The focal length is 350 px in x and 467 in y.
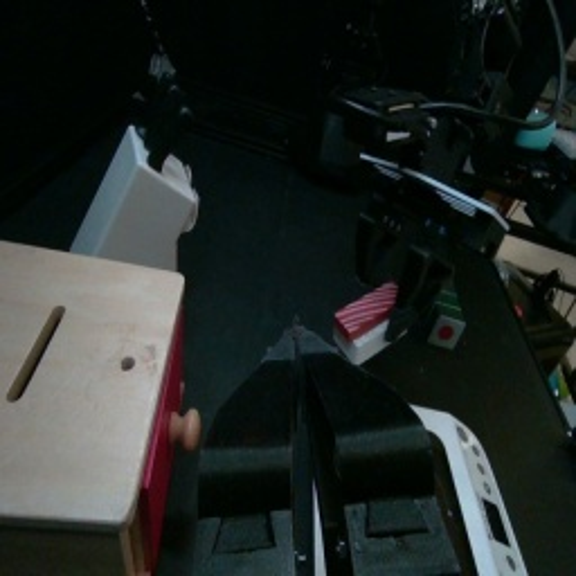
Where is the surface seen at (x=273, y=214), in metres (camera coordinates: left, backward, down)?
(0.024, -0.535, -0.086)

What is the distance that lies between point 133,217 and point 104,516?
0.647ft

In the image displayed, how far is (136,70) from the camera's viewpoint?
0.625 m

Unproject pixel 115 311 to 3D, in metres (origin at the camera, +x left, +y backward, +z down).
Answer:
(0.107, -0.218, 0.010)

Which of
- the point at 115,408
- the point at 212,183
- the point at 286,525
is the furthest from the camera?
the point at 212,183

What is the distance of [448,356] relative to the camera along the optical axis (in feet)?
1.438

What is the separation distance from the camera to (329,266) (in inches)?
19.16

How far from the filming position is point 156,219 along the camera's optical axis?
1.012 feet

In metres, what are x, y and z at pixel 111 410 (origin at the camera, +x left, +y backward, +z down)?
(0.091, -0.180, 0.046)

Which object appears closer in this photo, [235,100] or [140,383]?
[140,383]

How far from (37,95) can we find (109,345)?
0.373 m

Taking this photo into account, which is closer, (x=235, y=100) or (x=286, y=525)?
(x=286, y=525)

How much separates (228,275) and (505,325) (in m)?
0.398

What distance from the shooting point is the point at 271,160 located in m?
0.642

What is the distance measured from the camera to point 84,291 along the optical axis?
22.2 cm

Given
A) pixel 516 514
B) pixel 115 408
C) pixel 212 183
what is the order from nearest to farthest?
pixel 115 408 < pixel 516 514 < pixel 212 183

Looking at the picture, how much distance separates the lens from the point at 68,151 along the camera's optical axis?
488 mm

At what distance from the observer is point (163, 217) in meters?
0.310

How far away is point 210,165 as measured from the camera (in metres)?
0.585

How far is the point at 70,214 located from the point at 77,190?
4.5 cm

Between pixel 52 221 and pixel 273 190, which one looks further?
pixel 273 190

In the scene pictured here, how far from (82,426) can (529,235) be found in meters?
0.863

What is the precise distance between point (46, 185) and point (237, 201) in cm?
24.9
